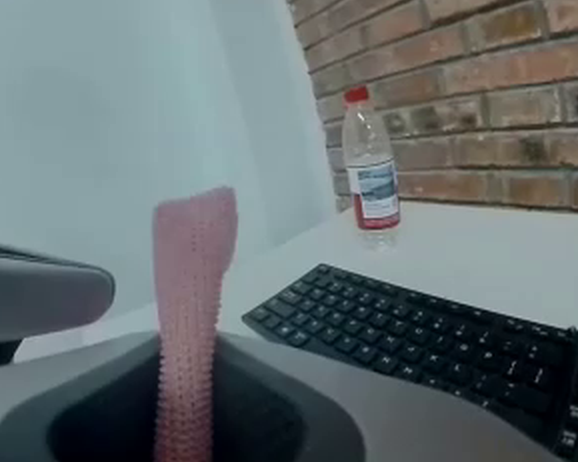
<question>How far off is the cloth at [185, 365] from whoever took this picture?</question>
<answer>80 mm.</answer>
<question>how far apart point [433, 99] and the cloth at [185, 365]</question>
<answer>565 mm.</answer>
<question>Is point [257, 273] farther from the camera than point [435, 301]?</question>
<answer>Yep.</answer>
